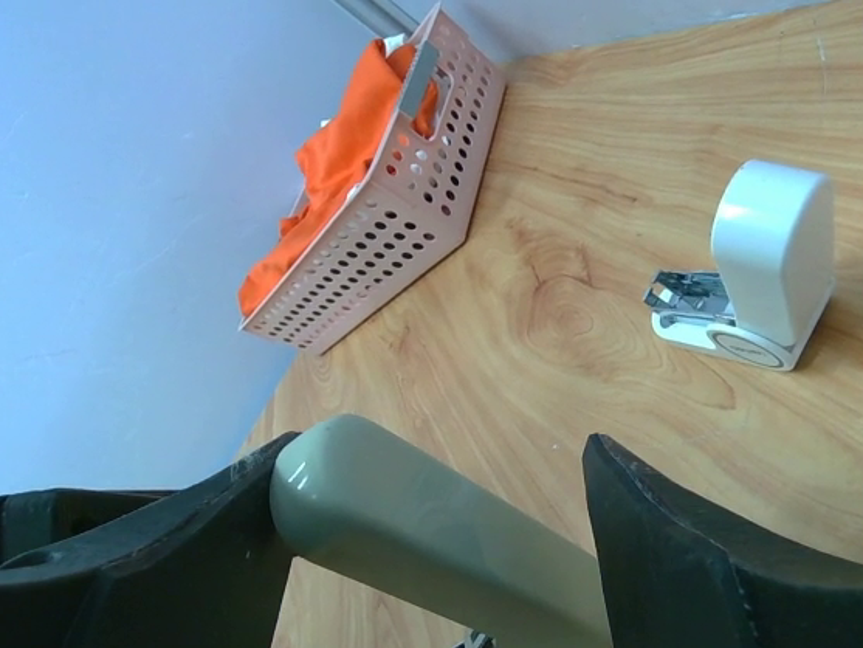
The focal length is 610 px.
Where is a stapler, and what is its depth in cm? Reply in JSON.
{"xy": [750, 310], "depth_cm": 14.7}
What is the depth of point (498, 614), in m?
0.138
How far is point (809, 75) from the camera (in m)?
0.222
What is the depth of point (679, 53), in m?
0.307
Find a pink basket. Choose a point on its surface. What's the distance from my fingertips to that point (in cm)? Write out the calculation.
Where the fingertips would meet: pixel (446, 447), depth ~ 14.9 cm
Pink basket: pixel (406, 217), depth ~ 41.3 cm
Forward = object depth - fingertip depth = 41.3 - 14.9 = 26.4 cm
Right of the fingertips ~ -3.9 cm
Down from the fingertips ~ -12.2 cm
Distance = sqrt(forward**2 + right**2 + down**2) = sqrt(26.4**2 + (-3.9)**2 + (-12.2)**2) = 29.3 cm
